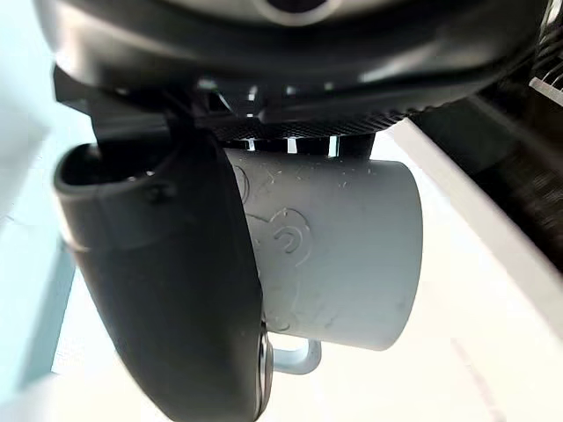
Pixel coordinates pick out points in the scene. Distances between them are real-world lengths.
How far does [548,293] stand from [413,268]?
0.31 metres

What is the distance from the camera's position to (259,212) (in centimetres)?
8.2

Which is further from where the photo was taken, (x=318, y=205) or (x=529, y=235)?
(x=529, y=235)

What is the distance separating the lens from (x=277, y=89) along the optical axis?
0.157 feet

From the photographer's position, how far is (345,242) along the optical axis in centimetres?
7.9

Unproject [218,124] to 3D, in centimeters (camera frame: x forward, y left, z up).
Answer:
(6.7, 1.7, 2.3)

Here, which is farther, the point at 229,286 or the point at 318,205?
the point at 318,205

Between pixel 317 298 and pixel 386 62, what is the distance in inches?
2.45

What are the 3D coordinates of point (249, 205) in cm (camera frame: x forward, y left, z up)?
(8.3, 1.2, 0.3)

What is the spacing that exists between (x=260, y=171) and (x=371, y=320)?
59mm

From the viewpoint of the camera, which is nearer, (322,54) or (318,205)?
(322,54)

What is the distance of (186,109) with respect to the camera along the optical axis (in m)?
0.05

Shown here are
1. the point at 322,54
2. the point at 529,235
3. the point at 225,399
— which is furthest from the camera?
the point at 529,235

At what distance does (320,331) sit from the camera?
0.08m

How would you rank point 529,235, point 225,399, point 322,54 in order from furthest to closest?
point 529,235, point 225,399, point 322,54

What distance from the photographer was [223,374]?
6.3 centimetres

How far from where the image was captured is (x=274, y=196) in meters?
0.08

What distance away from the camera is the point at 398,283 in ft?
0.26

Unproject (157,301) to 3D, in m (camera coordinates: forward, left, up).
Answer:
(0.052, 0.025, -0.017)

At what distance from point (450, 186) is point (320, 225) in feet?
1.18

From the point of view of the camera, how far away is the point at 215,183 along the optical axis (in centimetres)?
5.5

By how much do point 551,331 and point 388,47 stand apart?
35.7cm

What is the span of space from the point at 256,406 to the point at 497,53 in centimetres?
9.7
